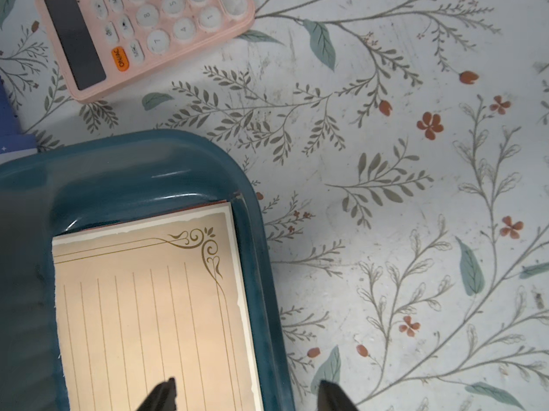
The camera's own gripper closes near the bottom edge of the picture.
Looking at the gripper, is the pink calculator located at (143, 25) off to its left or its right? That's left.
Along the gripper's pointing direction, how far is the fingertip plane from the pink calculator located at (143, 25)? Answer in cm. 17.6 centimetres more.
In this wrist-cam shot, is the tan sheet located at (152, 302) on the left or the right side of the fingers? Going by the photo, left.
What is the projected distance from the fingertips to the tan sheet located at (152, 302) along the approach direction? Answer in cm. Something like 9.3 centimetres.
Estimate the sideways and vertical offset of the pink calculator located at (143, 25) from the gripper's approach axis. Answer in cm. Move 7.5 centimetres to the left and 11.7 centimetres up.
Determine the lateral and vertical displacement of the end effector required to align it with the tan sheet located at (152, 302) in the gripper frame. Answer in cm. To center the tan sheet located at (152, 302) on the tool axis, the gripper moves 6.6 centimetres to the left and 3.9 centimetres down.
